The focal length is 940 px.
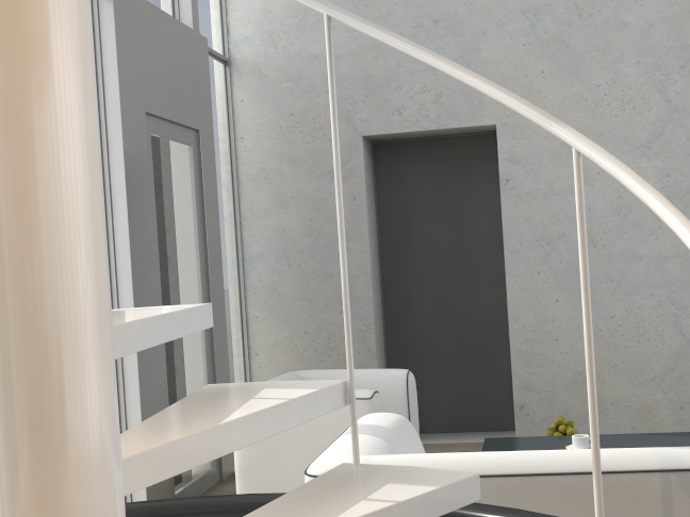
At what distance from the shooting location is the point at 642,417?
6.05 meters

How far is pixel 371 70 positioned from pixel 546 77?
1.17 m

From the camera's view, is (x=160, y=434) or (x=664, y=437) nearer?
(x=160, y=434)

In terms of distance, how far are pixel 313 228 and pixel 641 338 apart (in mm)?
2287

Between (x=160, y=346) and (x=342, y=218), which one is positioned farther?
(x=160, y=346)

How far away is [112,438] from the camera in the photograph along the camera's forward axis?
4.32 ft

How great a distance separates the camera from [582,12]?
609cm

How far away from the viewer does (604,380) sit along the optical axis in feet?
20.0

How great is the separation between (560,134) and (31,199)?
3.27 ft

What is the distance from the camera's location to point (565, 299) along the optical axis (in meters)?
6.14

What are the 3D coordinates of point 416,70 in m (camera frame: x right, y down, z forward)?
(0.48, -1.26, 6.31)

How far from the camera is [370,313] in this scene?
252 inches

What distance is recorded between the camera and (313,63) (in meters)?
6.45

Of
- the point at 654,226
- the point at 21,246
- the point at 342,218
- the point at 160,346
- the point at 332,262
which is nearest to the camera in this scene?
the point at 21,246

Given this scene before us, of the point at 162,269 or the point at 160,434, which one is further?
the point at 162,269

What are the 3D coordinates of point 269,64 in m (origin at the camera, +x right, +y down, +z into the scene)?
(-0.51, -1.33, 6.51)

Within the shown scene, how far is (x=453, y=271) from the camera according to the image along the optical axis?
6628 mm

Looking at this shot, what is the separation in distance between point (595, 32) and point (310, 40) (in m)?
1.89

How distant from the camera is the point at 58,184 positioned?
4.14 ft

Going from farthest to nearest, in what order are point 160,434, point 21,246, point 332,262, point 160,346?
1. point 332,262
2. point 160,346
3. point 160,434
4. point 21,246

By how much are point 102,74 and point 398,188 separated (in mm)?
2643

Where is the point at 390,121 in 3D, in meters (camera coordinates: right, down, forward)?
(0.30, -0.92, 6.35)

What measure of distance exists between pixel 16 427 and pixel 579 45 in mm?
5473
